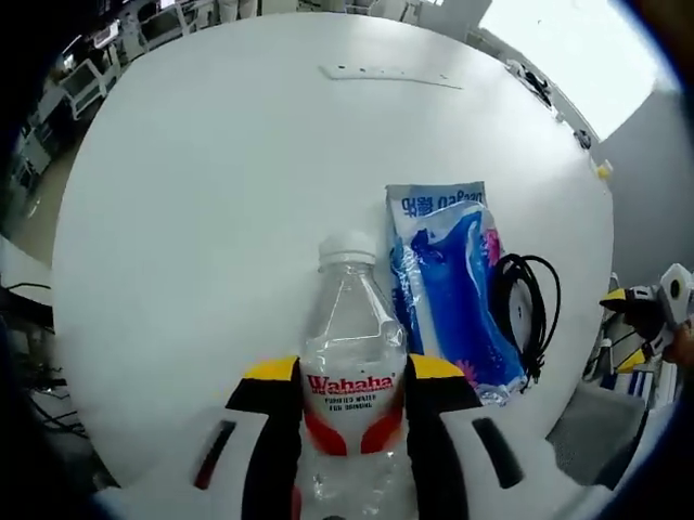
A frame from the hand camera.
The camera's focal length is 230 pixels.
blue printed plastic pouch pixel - (450, 281)
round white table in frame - True
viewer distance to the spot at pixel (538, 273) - 211 mm
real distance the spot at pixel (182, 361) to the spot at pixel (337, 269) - 130 mm
